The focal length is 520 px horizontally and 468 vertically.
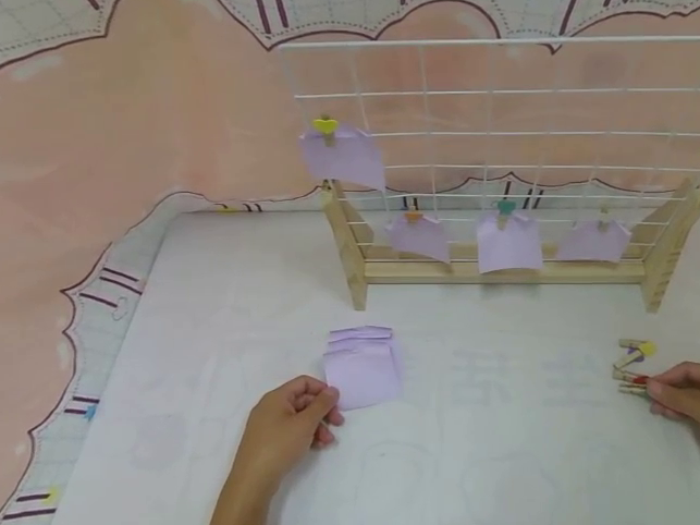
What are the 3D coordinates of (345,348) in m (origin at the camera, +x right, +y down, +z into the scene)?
(-0.003, 0.108, 0.618)

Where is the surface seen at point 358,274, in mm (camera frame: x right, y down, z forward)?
(11, 15, 628)

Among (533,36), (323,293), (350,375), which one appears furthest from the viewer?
(323,293)

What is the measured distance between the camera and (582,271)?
593 mm

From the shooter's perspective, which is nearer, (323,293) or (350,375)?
(350,375)

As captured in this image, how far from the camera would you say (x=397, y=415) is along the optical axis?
583mm

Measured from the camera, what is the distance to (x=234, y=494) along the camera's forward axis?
499mm

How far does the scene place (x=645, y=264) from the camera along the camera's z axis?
574mm

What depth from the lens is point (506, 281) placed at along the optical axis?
0.631 metres

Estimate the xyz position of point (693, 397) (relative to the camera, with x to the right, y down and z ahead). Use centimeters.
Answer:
(34.1, 15.1, 48.5)

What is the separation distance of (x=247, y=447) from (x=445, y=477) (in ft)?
0.660

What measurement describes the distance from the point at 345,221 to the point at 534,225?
7.98 inches

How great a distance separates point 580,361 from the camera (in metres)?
0.570

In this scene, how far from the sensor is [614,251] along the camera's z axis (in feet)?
1.780

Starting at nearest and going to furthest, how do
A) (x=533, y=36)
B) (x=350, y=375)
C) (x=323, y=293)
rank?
(x=533, y=36), (x=350, y=375), (x=323, y=293)

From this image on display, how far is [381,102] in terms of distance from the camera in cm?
49.5

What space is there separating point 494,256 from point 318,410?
25.4 cm

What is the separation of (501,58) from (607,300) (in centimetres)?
36.0

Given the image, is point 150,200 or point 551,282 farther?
point 150,200

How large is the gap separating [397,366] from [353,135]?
0.988ft

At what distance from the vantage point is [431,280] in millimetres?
640

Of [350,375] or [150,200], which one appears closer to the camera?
[350,375]

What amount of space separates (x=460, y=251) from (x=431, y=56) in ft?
0.779
